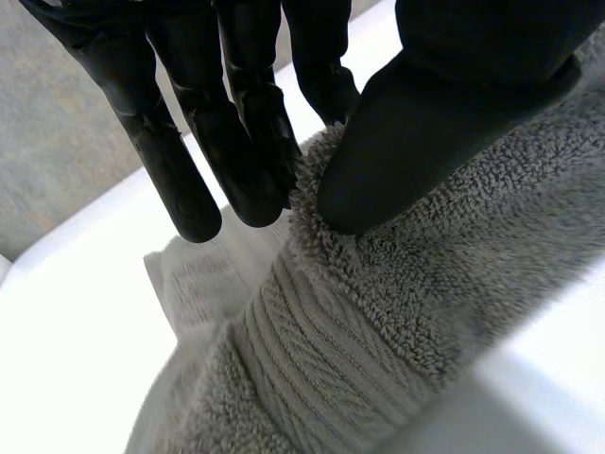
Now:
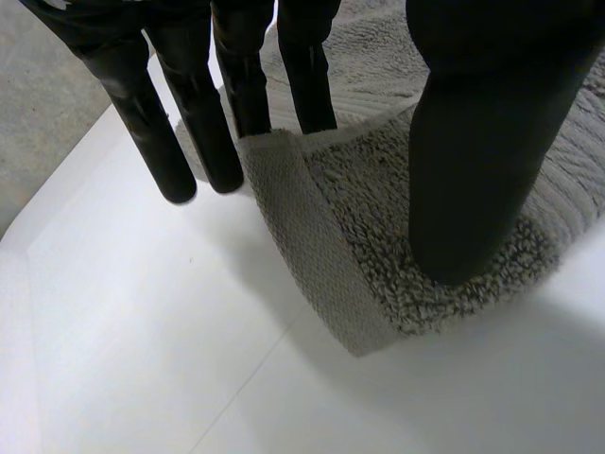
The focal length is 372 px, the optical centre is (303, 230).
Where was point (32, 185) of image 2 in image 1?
[59, 218]
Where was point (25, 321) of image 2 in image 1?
[0, 331]
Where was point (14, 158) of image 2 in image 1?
[52, 195]
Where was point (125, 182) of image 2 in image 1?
[119, 235]
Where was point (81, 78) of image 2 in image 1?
[123, 144]
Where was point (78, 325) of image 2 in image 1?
[32, 345]
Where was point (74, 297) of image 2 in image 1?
[41, 320]
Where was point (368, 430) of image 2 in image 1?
out of view
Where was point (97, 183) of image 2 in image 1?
[101, 231]
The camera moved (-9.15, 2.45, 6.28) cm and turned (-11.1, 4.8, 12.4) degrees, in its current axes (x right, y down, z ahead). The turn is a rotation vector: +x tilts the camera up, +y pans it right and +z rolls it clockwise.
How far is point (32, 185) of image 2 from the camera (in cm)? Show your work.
Match in image 1: (59, 218)
Lens distortion: small
Without the rotation = (59, 218) rotated by (11.1, -4.8, -12.4) degrees = (4, 203)
Shift in x = 4 - 32 = -28 px
Pixels from centre = 4 - 303 = -299 px
Depth = (focal length * move right - pixels from centre * move ahead) / shift = (372 * (-9.15) - (-299) * 6.28) / (-28) = (-3403.8 - (-1877.72)) / (-28) = -1526.08 / (-28) = 54.5 cm
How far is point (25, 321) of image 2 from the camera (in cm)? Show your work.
Match in image 1: (0, 331)
Lens distortion: small
Without the rotation = (0, 331) rotated by (11.1, -4.8, -12.4) degrees = (-15, 328)
Shift in x = -15 - 25 = -40 px
Pixels from centre = -15 - 303 = -318 px
Depth = (focal length * move right - pixels from centre * move ahead) / shift = (372 * (-9.15) - (-318) * 6.28) / (-40) = (-3403.8 - (-1997.04)) / (-40) = -1406.76 / (-40) = 35.2 cm
